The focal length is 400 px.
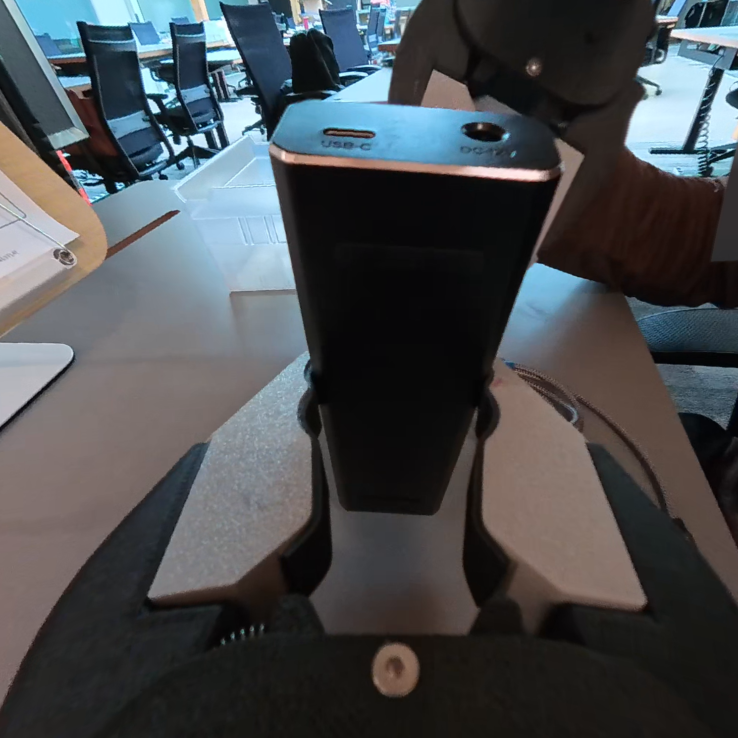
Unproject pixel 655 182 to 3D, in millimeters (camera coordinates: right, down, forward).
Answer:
(221, -142, 298)

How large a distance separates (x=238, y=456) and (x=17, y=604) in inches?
8.06

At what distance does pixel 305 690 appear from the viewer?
4.6 cm

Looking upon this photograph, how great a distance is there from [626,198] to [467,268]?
0.301 meters

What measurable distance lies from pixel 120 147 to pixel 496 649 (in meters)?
2.908

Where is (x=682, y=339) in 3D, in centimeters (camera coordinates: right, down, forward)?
(32.4, -3.0, 38.8)

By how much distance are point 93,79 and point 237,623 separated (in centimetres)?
289.5

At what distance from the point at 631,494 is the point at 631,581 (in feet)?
0.066

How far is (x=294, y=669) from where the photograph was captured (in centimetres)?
4.8

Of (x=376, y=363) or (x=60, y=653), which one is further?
(x=376, y=363)

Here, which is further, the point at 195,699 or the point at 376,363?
the point at 376,363

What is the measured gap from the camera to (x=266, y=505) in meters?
0.077

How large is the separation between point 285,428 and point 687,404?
57.78 inches

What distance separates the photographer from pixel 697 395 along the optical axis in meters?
1.189

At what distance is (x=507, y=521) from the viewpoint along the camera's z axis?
0.070 m

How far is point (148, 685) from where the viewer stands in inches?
2.04

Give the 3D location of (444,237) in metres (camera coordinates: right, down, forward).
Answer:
(0.015, -0.025, 0.076)

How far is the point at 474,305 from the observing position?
88 mm

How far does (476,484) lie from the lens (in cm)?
7.9

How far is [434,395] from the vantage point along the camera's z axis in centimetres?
11.2

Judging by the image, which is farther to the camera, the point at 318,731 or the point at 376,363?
the point at 376,363
